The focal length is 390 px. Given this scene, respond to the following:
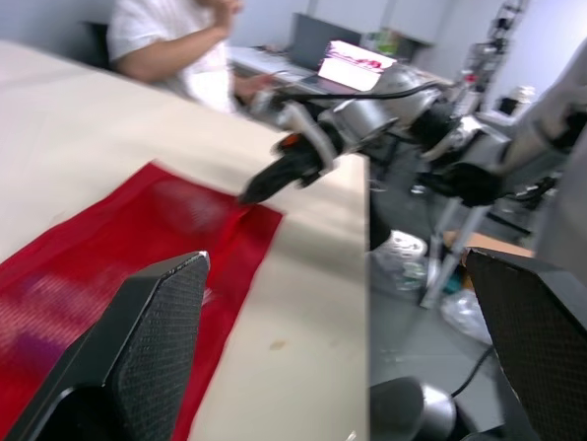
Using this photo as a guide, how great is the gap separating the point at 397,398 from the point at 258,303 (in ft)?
0.75

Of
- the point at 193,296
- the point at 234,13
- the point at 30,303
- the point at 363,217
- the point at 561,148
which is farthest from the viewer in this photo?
the point at 234,13

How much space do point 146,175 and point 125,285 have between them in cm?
39.5

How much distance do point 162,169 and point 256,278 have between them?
0.647 ft

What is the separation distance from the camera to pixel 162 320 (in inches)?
2.85

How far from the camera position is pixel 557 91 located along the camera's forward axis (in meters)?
0.37

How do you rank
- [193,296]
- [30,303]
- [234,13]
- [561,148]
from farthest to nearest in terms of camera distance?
[234,13]
[561,148]
[30,303]
[193,296]

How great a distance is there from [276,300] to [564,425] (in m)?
0.29

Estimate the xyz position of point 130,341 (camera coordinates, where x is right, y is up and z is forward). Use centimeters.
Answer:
(-2.5, -1.9, 6.1)

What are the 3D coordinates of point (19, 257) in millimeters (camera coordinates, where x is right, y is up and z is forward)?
(-199, -27, 286)

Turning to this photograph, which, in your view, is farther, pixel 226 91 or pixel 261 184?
pixel 226 91

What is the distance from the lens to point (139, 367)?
6.3 centimetres

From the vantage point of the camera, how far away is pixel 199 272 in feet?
0.32

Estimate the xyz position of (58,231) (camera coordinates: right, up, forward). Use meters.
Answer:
(-0.190, -0.009, 0.319)

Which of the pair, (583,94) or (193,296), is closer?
(193,296)

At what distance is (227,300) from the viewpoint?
319 millimetres

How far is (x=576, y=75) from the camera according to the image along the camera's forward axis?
1.137 ft

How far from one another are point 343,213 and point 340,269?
12.4 centimetres

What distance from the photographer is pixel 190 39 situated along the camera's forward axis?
96.6cm

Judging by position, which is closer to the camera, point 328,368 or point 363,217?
point 328,368

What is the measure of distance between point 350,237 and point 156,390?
410 mm

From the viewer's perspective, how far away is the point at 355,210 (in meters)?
0.53

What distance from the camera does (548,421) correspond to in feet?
0.23
